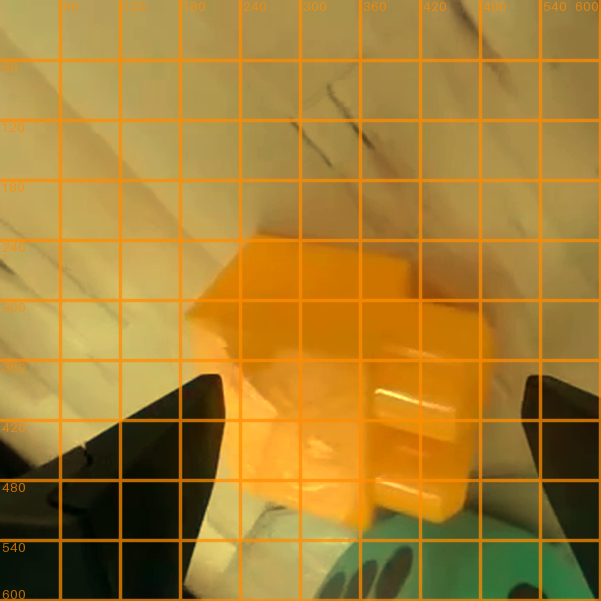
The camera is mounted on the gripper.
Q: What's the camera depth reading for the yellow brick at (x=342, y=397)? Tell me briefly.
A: That's 10.6 centimetres.
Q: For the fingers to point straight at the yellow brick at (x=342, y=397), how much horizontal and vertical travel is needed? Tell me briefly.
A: It needs 0.8 centimetres to the left and 0.2 centimetres up.
